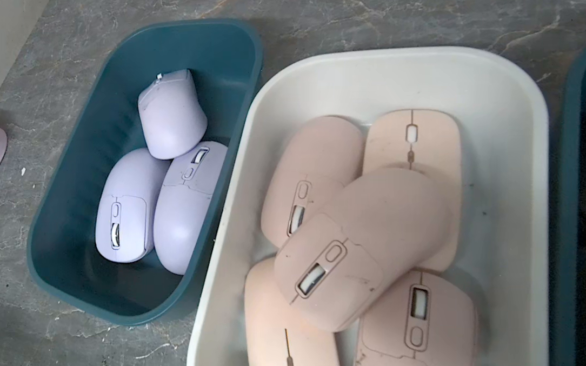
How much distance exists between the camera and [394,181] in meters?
0.240

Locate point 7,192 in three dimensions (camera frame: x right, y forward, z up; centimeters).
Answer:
(-34.3, 36.8, -0.9)

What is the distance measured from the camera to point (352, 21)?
366mm

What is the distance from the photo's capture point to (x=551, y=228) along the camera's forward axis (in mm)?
213

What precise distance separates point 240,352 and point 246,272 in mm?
52

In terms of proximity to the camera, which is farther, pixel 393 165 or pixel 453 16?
pixel 453 16

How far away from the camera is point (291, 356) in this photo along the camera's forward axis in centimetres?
22.9

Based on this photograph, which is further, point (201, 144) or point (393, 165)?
point (201, 144)

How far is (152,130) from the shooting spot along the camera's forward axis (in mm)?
302

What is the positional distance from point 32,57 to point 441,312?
566mm

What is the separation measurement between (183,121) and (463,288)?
226 millimetres

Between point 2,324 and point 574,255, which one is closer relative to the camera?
point 574,255

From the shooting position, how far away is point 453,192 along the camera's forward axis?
259mm

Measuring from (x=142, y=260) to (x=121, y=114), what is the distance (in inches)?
5.60

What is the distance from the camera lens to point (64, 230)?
0.284 metres

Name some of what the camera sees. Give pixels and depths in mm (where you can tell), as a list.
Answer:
- teal bin (183, 27)
- white bin (397, 55): 260 mm

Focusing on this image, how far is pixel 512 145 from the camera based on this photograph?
24.6 centimetres

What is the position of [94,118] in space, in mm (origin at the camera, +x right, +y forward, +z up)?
(-186, 309, 58)
